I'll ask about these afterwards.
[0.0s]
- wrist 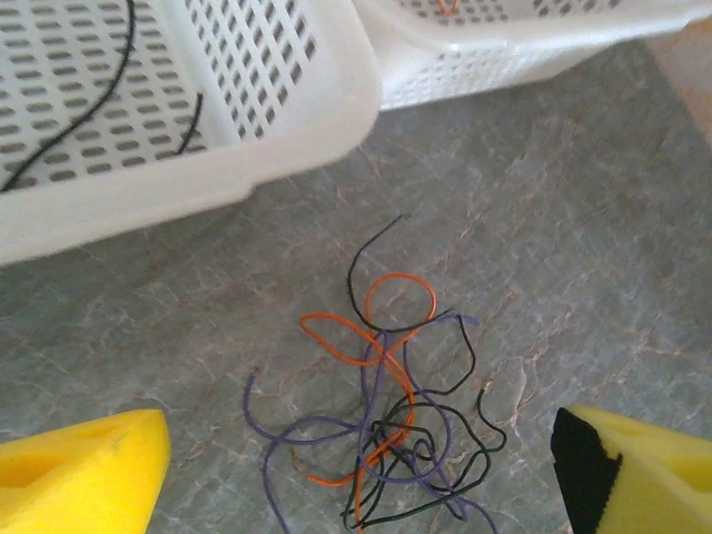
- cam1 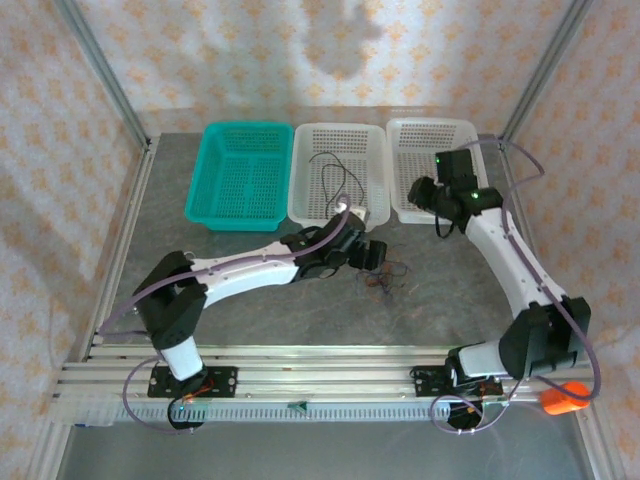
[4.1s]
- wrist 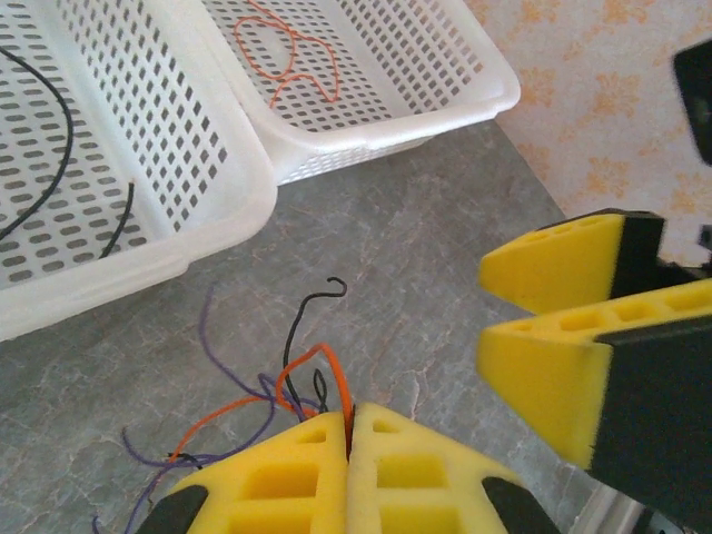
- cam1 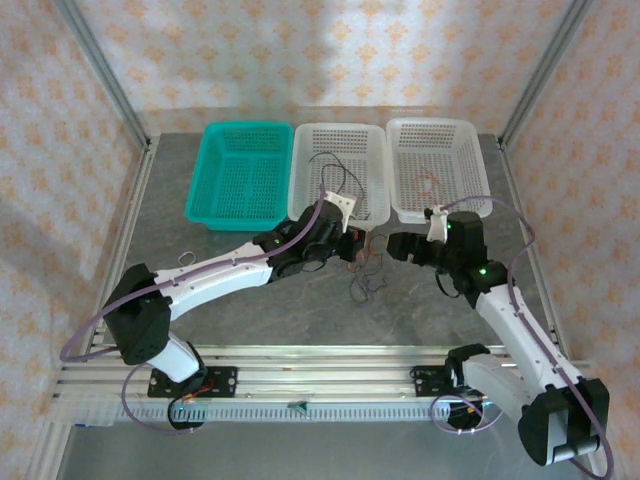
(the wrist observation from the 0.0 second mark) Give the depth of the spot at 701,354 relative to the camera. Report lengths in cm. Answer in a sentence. Along the camera's viewing axis, the spot at 701,354 is 31.9 cm out.
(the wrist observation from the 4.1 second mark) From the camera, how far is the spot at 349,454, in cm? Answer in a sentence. Along the camera's viewing axis, the spot at 349,454 is 7.1 cm out.
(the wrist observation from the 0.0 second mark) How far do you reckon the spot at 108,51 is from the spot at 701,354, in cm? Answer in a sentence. The direct distance between the spot at 108,51 and the spot at 701,354 works out to 43.5 cm.
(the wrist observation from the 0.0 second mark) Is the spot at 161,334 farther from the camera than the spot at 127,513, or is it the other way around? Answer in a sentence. As for the spot at 161,334 and the spot at 127,513, the farther away is the spot at 161,334.
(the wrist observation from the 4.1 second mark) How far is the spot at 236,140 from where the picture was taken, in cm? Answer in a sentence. Measured from the camera, the spot at 236,140 is 22.2 cm away.
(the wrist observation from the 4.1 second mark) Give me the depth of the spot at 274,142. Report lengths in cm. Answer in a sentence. The image puts the spot at 274,142 at a depth of 23.6 cm.
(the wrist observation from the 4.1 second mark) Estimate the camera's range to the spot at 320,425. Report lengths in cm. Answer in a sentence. The distance between the lens and the spot at 320,425 is 8.1 cm.
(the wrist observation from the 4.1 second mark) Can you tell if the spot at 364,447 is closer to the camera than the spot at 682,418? yep
